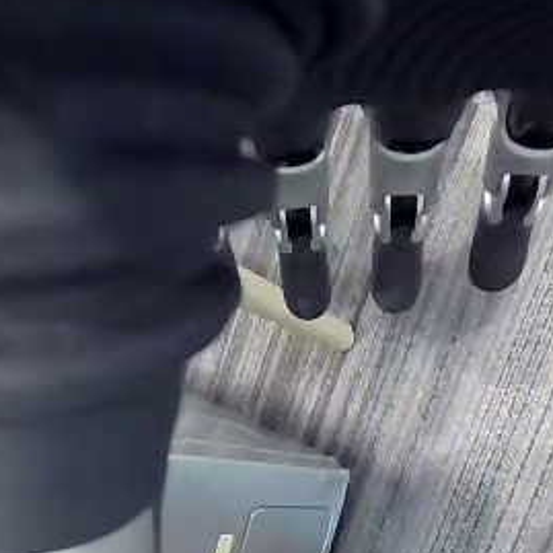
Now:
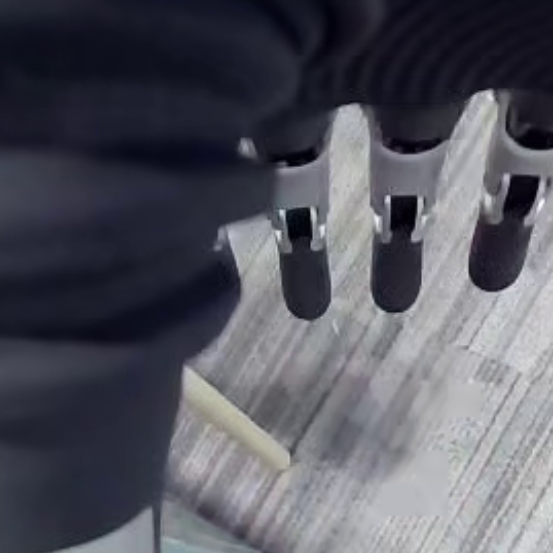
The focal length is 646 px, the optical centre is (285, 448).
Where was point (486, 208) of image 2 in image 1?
on the gripper
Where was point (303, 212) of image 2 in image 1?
on the gripper
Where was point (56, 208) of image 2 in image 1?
on the gripper
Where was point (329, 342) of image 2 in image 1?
hidden
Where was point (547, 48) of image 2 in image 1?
on the gripper
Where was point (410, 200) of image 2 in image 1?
on the gripper
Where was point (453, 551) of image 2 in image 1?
out of view
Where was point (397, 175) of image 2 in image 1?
on the gripper
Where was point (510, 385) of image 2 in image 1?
out of view
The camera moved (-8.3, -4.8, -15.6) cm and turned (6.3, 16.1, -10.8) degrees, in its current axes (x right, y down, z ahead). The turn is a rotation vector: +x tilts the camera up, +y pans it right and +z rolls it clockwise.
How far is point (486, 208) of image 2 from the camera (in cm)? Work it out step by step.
In image 1: it moves with the camera, so can't triangulate
Depth ≈ 15.7 cm
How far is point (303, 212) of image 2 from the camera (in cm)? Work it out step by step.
In image 1: it moves with the camera, so can't triangulate
Depth ≈ 16.3 cm
